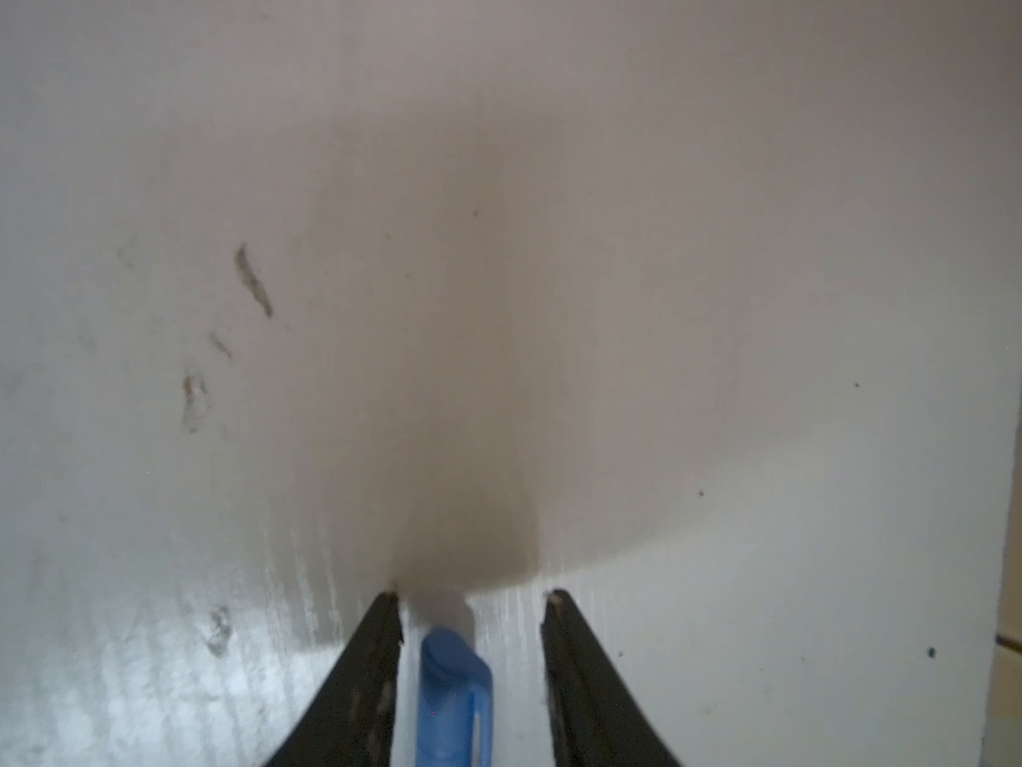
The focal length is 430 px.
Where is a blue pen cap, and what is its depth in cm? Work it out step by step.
Position in the image: (453, 680)
Opposite edges: (419, 697), (492, 699)
Apparent size = √((492 − 419)² + (699 − 697)²) = 73 px
True size ≈ 1.6 cm
Distance from the camera = focal length × true size ÷ apparent size = 430 × 1.6 ÷ 73 = 9.4 cm
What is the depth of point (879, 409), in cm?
12.7
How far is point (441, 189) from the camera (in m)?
0.09
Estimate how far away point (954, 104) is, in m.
0.12
